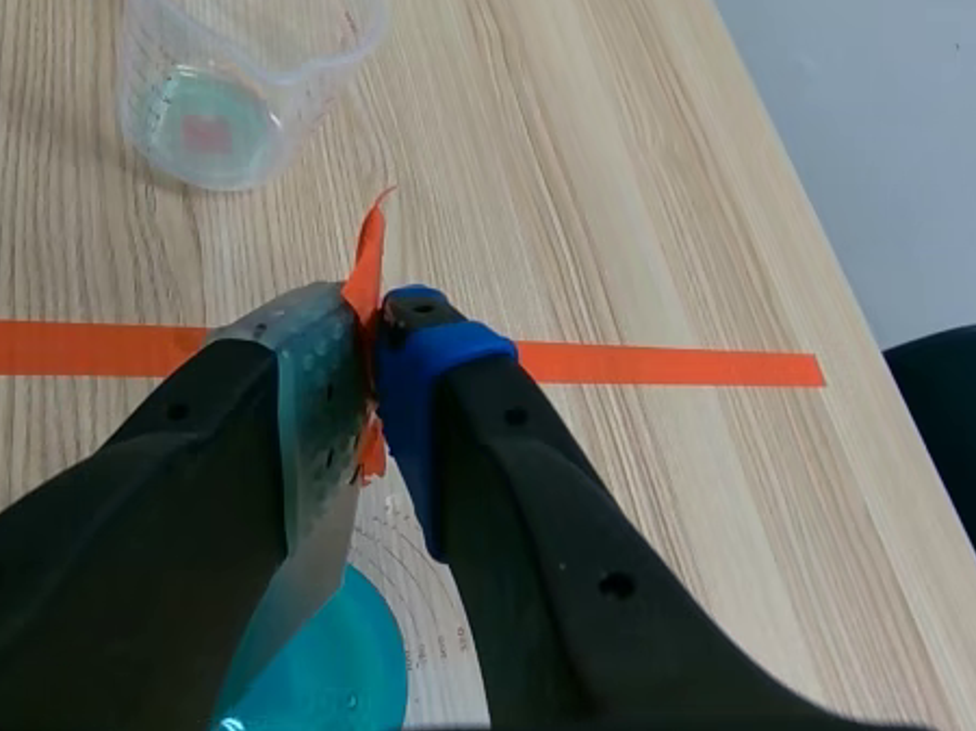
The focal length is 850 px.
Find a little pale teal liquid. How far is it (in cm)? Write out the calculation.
Location: (211, 133)
Edge pixels: (147, 98), (273, 161)
Span in the image = √((273 − 147)² + (161 − 98)²) = 141 px
True span ≈ 4.9 cm
Distance from the camera = focal length × true span ÷ span in the image = 850 × 4.9 ÷ 141 = 29.5 cm
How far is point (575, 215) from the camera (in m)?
0.438
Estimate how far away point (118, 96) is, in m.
0.347
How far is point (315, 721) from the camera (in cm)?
25.2
